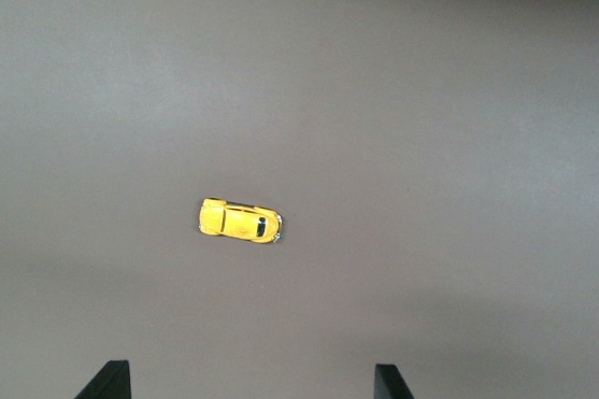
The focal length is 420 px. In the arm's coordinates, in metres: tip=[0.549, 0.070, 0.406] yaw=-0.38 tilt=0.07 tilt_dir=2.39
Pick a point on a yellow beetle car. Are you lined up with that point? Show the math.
Yellow beetle car: at (222, 218)
Going straight down, the gripper lands at: (292, 237)
Offset right in the image: about -0.089 m
Offset up in the image: about 0.029 m
Image right, in the arm's axes = (cos(yaw), sin(yaw)) = (cos(-0.38), sin(-0.38)) = (0.929, -0.371)
Image up, in the arm's axes = (-sin(yaw), cos(yaw)) = (0.371, 0.929)
Move = offset right * image right + offset up * image up = -0.089 * (0.929, -0.371) + 0.029 * (0.371, 0.929) = (-0.072, 0.060) m
Goal = tip + move = (0.549, 0.070) + (-0.072, 0.060) = (0.477, 0.130) m
Length of the move = sqrt((-0.072)^2 + 0.060^2) = 0.094 m
Lined up (within 0.02 m)? 0.094 >= 0.02, so no
